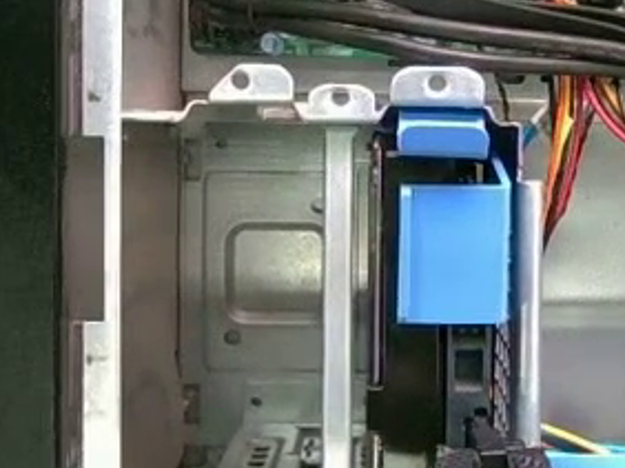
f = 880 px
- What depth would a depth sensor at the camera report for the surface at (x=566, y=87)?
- 0.240 m, roughly.
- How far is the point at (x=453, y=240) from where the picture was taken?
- 0.163 m.
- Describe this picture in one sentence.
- It's a close view into an open metal case, with an empty-looking bay on the left, a bright blue plastic piece on a black part to its right, and bundles of cables along the top and right.
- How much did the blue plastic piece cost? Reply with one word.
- Unknown
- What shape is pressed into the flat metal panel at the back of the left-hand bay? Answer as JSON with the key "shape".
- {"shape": "rounded rectangle"}
